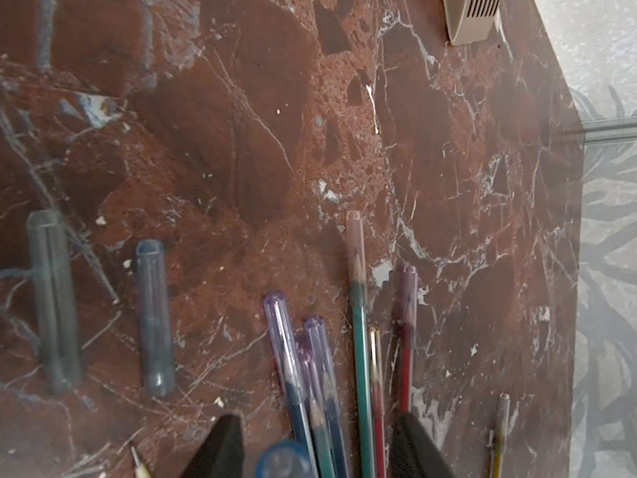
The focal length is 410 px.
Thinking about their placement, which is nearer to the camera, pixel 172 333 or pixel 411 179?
pixel 172 333

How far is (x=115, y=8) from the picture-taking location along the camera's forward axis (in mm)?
128

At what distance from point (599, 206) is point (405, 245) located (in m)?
0.657

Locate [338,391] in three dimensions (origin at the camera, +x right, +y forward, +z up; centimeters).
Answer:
(1.0, 22.2, -7.3)

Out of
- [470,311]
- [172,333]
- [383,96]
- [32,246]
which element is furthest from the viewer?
[470,311]

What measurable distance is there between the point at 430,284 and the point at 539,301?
282mm

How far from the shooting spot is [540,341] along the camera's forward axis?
0.513 m

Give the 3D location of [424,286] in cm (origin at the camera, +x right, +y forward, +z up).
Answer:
(7.3, 28.9, -2.9)

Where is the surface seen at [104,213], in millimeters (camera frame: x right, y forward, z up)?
(-68, 130, 8)

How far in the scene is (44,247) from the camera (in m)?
0.117

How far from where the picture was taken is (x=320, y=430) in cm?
20.2

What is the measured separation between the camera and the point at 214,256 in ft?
0.531

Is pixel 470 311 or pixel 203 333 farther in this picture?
pixel 470 311

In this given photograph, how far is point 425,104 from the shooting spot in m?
0.286

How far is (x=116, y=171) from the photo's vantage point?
132mm

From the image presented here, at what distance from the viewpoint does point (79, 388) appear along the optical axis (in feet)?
0.419

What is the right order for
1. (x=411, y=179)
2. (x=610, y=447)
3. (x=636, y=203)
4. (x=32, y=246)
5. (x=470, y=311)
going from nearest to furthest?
(x=32, y=246) < (x=411, y=179) < (x=470, y=311) < (x=610, y=447) < (x=636, y=203)

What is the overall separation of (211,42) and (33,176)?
0.256 ft

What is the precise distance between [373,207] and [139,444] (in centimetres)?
15.7

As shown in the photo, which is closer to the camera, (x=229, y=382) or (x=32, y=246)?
(x=32, y=246)

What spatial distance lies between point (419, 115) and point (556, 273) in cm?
40.6

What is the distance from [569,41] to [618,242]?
1.104ft

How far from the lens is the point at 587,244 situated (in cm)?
74.4
